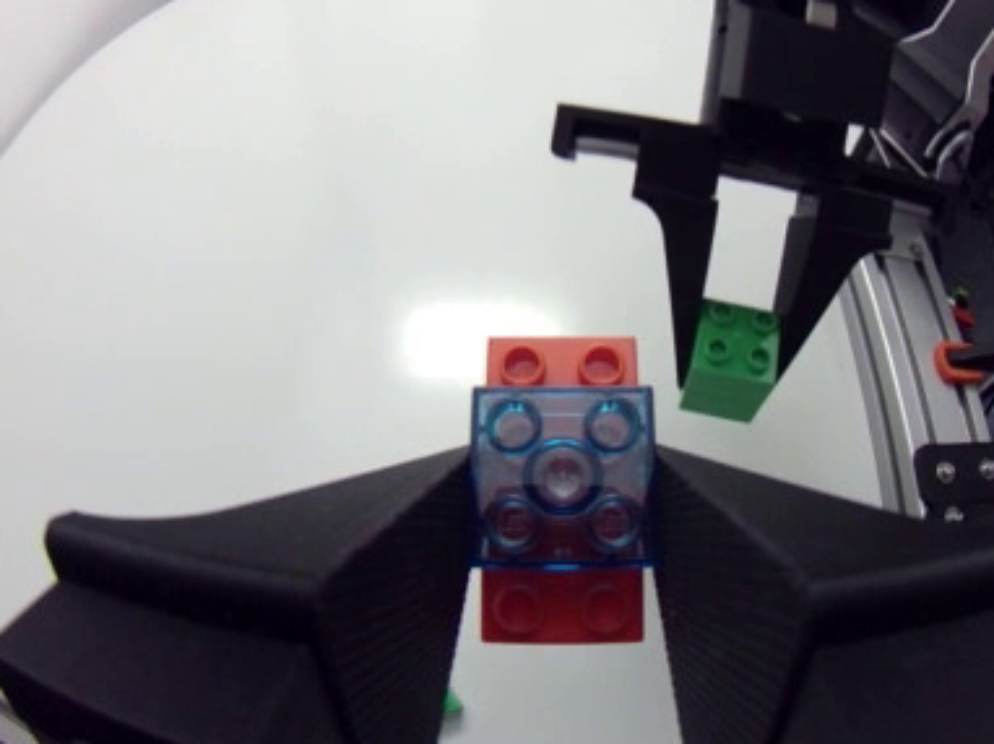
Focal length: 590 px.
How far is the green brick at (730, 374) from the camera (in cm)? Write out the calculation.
True size ≈ 4.3 cm
Edges: (721, 417), (746, 308)
Apparent size = √((746 − 721)² + (417 − 308)²) = 112 px
Distance from the camera = focal length × true size ÷ apparent size = 590 × 4.3 ÷ 112 = 22.7 cm
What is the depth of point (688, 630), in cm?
6.8
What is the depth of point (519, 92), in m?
0.524
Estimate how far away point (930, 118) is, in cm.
32.0
